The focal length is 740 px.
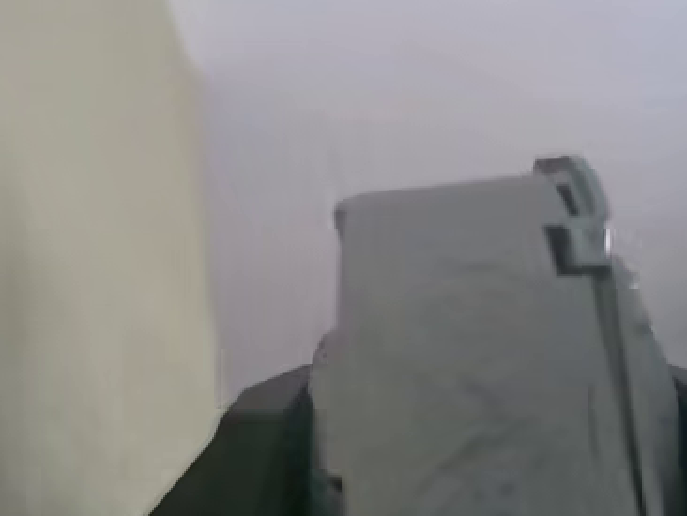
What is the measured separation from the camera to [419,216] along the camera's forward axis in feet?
0.304

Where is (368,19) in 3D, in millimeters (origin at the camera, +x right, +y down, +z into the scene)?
(29, -258, 826)

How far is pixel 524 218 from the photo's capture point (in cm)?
8.9

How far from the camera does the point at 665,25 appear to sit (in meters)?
0.845

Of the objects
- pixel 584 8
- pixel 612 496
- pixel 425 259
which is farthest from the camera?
pixel 584 8

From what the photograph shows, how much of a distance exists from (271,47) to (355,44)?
0.092 meters

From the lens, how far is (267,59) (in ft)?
2.759

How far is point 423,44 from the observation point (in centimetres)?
84.2

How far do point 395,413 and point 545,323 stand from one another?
1.9cm

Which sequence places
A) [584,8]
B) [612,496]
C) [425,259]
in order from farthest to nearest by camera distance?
[584,8], [425,259], [612,496]

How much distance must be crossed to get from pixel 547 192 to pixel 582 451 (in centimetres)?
3.6

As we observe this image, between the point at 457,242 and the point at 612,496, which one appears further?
the point at 457,242

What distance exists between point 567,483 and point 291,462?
2.7 centimetres

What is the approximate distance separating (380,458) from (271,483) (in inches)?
0.42

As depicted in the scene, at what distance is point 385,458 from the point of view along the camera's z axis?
70 mm

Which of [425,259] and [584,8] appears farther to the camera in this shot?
[584,8]

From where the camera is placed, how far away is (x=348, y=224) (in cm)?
9.5

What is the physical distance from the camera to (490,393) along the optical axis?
7.3 centimetres

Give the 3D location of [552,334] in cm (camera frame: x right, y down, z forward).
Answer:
(2.2, 0.8, 7.6)

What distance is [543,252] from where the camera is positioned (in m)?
0.085

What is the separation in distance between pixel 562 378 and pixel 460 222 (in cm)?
2.6

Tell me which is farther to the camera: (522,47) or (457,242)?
(522,47)

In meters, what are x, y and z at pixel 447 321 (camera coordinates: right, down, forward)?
(0.011, 0.007, 0.080)
